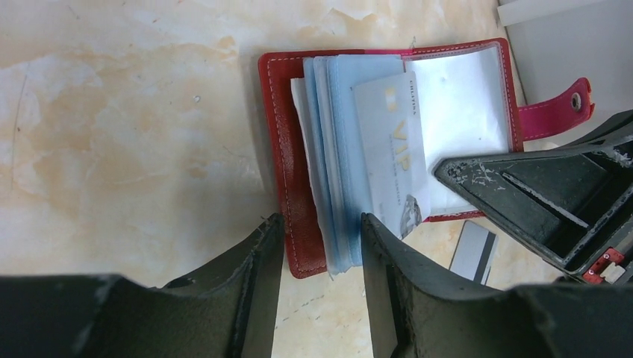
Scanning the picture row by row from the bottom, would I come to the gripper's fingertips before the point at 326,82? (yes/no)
yes
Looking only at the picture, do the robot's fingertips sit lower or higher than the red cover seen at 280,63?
lower
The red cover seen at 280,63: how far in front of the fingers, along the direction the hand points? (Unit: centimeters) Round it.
5 centimeters
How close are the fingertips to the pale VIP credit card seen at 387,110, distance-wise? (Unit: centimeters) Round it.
6 centimeters
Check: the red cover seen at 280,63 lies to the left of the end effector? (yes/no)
yes
